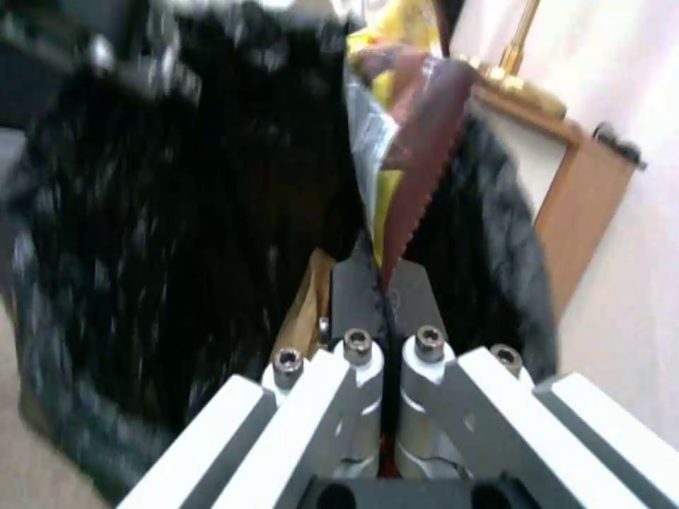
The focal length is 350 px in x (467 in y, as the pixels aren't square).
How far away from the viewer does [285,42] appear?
9.43 inches

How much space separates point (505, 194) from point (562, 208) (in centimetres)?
36.3

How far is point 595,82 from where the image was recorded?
70.4cm

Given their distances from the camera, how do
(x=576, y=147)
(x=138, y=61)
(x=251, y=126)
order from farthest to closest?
(x=576, y=147)
(x=251, y=126)
(x=138, y=61)

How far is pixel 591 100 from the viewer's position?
708mm

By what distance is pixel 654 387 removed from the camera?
2.080 ft

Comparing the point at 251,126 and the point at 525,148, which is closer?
the point at 251,126

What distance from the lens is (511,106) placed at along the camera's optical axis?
1.634ft

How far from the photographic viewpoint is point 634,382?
0.66 meters

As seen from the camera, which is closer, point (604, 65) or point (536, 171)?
point (536, 171)

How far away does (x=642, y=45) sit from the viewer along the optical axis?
65.1 cm

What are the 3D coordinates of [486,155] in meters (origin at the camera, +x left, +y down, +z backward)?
(-0.094, -0.048, -0.219)

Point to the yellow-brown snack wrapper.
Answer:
(406, 162)

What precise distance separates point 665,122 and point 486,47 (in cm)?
39.4

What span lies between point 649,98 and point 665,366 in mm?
374

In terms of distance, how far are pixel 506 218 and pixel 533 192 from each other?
327mm

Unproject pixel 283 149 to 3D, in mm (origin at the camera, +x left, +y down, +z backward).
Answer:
(44, -63, -270)

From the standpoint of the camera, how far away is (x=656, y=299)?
631 mm
